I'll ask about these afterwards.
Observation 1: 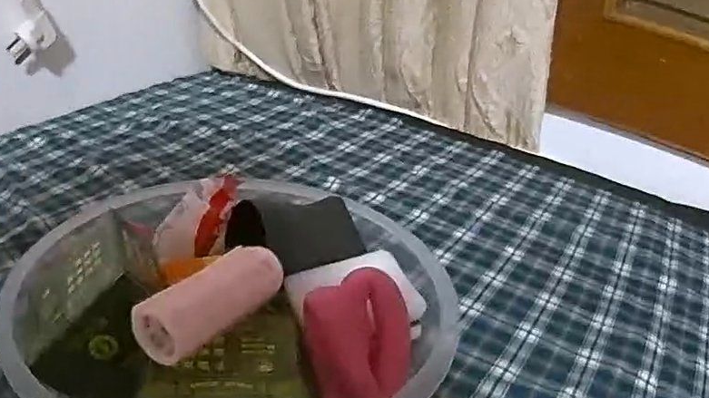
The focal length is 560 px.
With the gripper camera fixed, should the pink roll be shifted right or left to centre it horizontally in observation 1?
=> right
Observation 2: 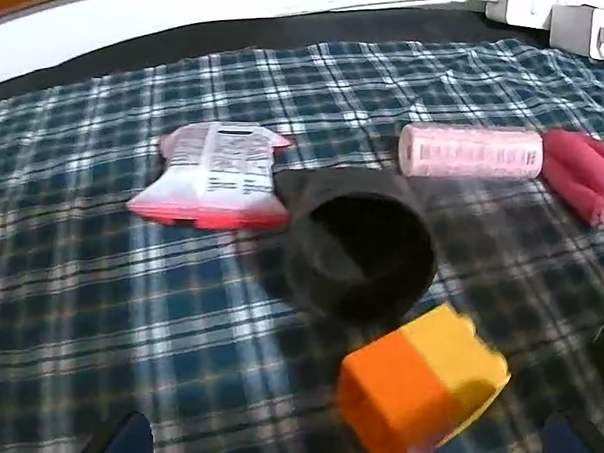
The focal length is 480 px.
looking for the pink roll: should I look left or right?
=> right
